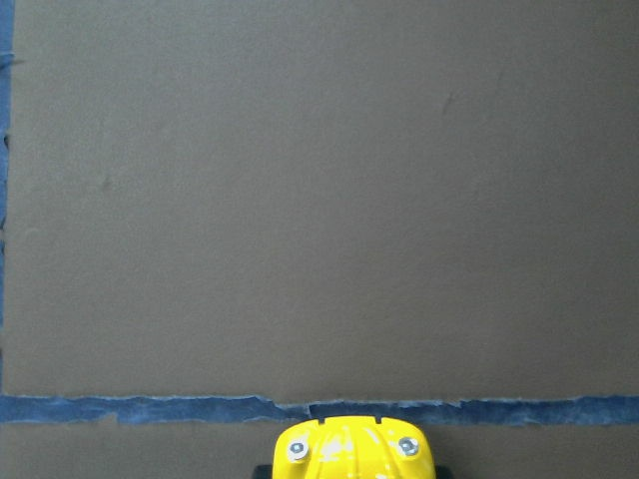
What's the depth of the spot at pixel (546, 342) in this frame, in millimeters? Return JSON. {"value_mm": 158}
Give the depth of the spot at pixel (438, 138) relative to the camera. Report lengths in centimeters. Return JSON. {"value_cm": 16.5}
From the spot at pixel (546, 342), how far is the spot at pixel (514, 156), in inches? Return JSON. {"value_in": 2.6}
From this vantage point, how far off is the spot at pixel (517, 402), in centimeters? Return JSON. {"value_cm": 15.6}
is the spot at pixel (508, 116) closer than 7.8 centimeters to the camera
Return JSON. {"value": false}
